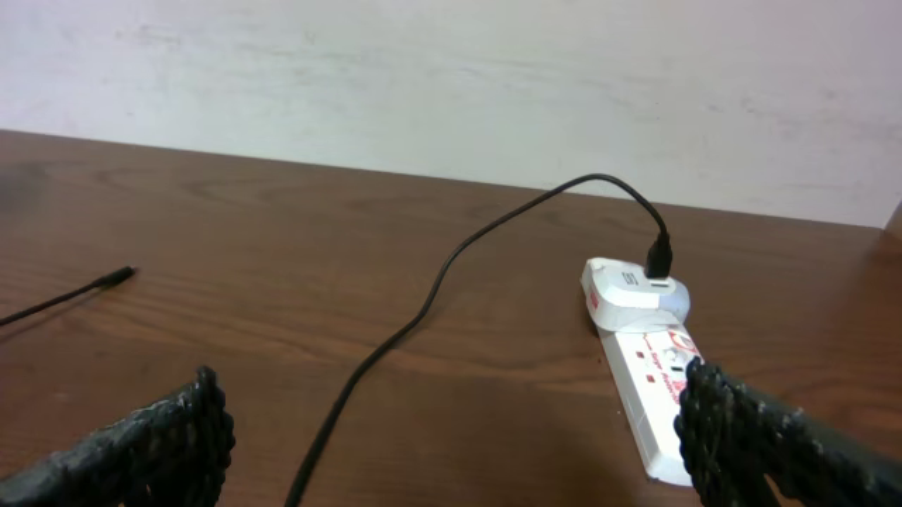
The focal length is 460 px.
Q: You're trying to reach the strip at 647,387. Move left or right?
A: right
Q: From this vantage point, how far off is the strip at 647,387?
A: about 0.293 metres
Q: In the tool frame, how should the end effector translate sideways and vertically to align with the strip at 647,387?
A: right 0.128 metres, down 0.131 metres
